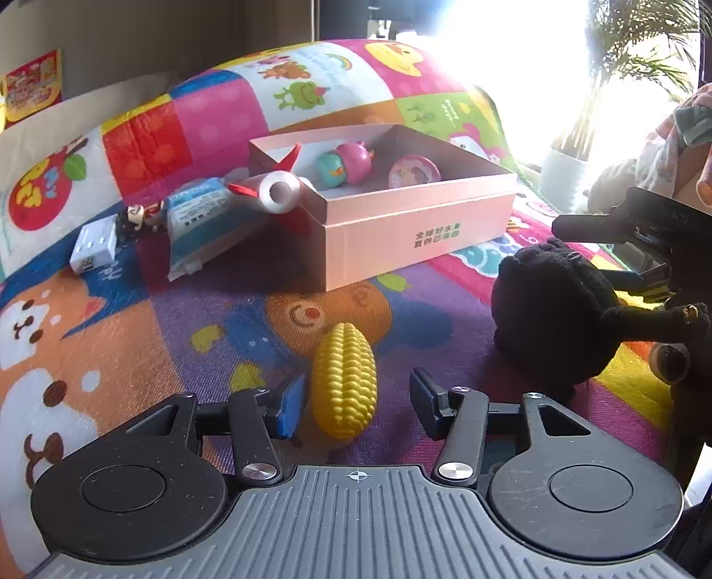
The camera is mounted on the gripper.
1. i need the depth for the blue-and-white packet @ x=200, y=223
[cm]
23.6 cm.
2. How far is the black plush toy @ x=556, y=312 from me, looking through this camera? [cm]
15.0 cm.
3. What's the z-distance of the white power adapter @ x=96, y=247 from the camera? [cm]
24.5 cm.
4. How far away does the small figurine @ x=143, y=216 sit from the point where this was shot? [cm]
28.9 cm.
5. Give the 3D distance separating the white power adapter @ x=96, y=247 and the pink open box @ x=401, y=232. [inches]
11.1 in.
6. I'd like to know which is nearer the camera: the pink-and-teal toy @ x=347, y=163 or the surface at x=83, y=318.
The surface at x=83, y=318.
